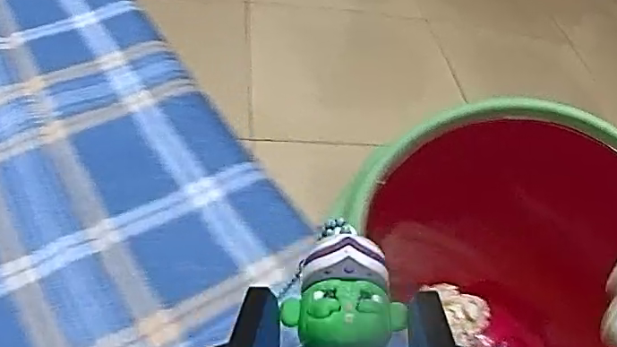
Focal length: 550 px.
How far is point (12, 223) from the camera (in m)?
0.195
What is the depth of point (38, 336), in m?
0.168
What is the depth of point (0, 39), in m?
0.266
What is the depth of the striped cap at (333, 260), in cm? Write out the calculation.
Real size ≈ 1.9 cm
Edges: (302, 261), (384, 260)
Size in the image = √((384 − 302)² + (261 − 260)²) = 82 px
Depth = focal length × real size / size in the image = 550 × 1.9 / 82 = 12.7 cm
